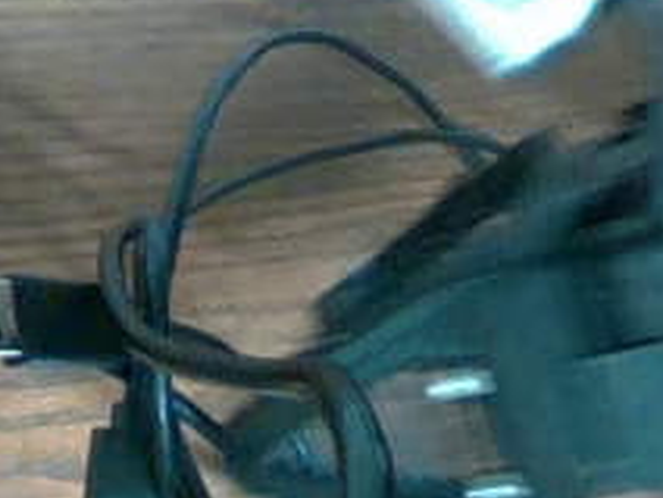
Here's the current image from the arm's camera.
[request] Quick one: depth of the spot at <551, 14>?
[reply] 18.3 centimeters from the camera.
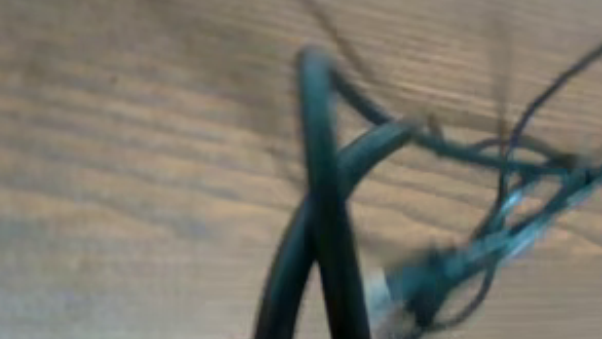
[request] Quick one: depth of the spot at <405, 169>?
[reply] 36.6 centimeters from the camera.
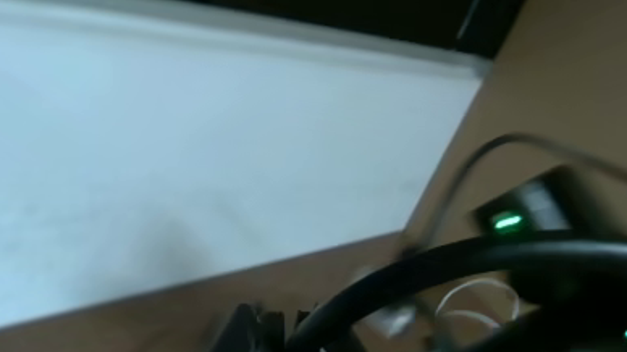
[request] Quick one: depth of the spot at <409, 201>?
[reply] 108.1 centimeters from the camera.
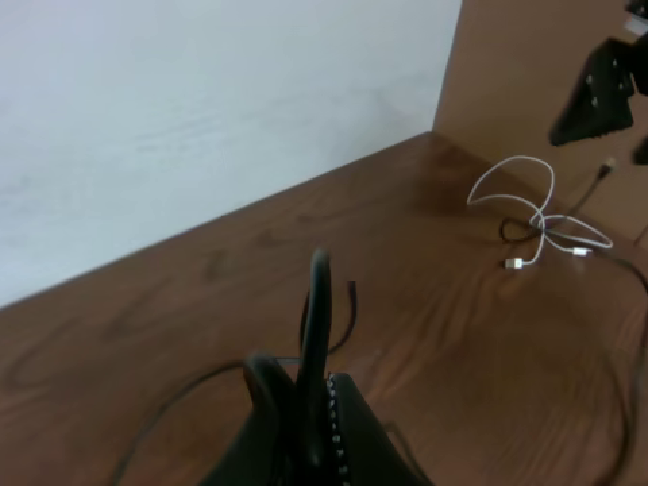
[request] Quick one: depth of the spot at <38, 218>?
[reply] 46.6 centimeters from the camera.
